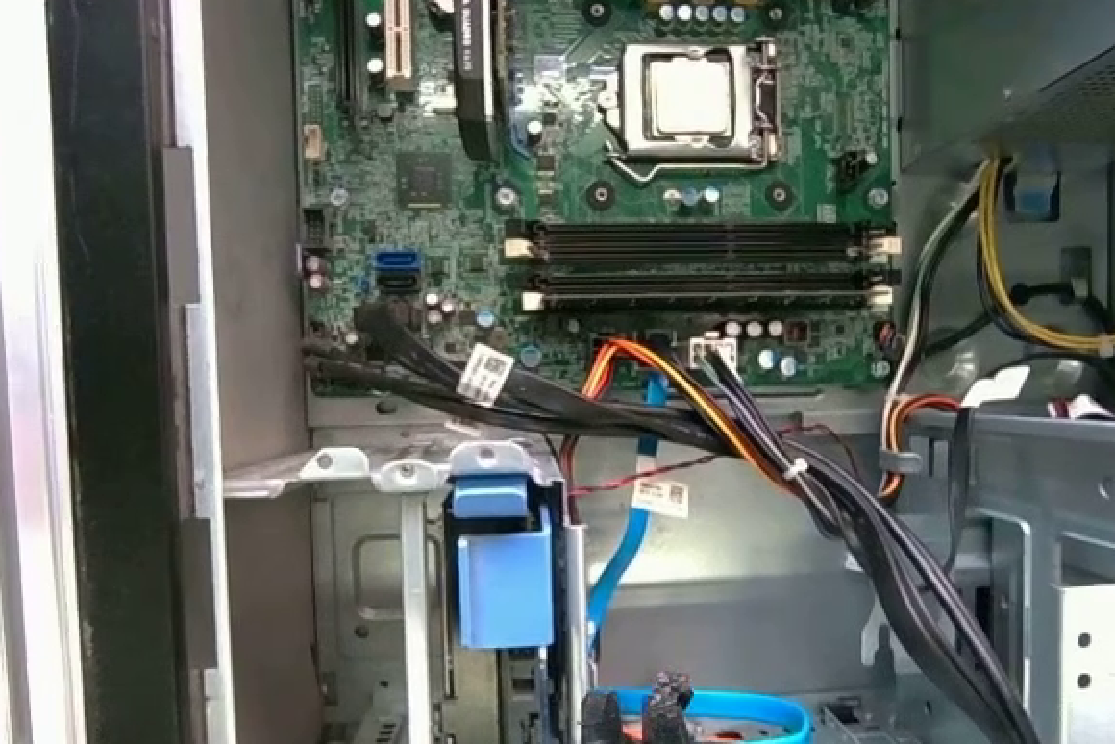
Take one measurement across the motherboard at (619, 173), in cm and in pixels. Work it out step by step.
True size ≈ 24.3 cm
Opposite edges: (302, 173), (891, 173)
Apparent size = 891 - 302 = 589 px
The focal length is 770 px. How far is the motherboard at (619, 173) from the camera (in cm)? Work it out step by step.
Distance from the camera = focal length * true size / apparent size = 770 * 24.3 / 589 = 31.8 cm
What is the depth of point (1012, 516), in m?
0.25
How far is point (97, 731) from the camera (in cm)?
15.2
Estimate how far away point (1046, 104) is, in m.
0.25
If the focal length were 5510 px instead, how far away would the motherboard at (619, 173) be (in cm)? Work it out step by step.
Distance from the camera = focal length * true size / apparent size = 5510 * 24.3 / 589 = 227.3 cm
